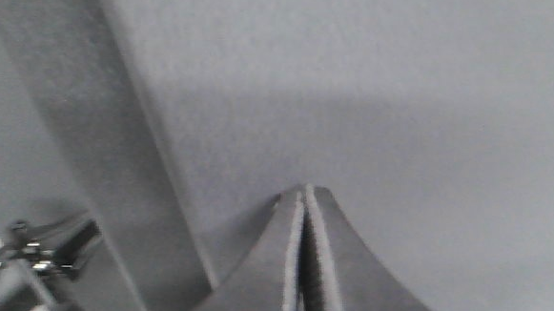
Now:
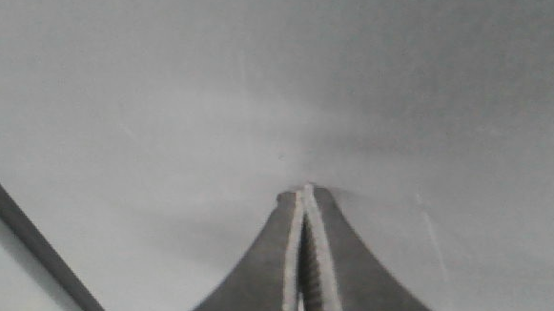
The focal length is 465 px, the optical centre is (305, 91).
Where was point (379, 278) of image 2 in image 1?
on the gripper
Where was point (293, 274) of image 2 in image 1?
on the gripper
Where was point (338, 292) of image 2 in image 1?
on the gripper
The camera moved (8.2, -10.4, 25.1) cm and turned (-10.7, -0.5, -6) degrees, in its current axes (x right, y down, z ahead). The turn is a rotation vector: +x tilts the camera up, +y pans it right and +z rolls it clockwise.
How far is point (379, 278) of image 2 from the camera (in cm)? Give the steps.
In image 1: it moves with the camera, so can't triangulate
Estimated depth ≈ 7.5 cm
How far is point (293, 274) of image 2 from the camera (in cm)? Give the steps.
In image 1: it moves with the camera, so can't triangulate
Estimated depth ≈ 7.8 cm
